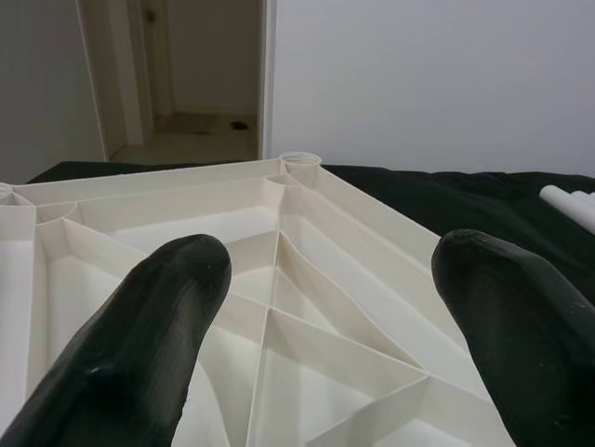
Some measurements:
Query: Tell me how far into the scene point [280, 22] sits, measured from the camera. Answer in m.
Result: 0.446 metres
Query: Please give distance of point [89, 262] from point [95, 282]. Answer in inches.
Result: 0.8 inches
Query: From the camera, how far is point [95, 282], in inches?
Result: 10.5 inches
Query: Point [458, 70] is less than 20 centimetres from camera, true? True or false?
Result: false
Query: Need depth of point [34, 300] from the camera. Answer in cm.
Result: 22.0 centimetres
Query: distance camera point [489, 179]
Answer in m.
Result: 0.548 metres
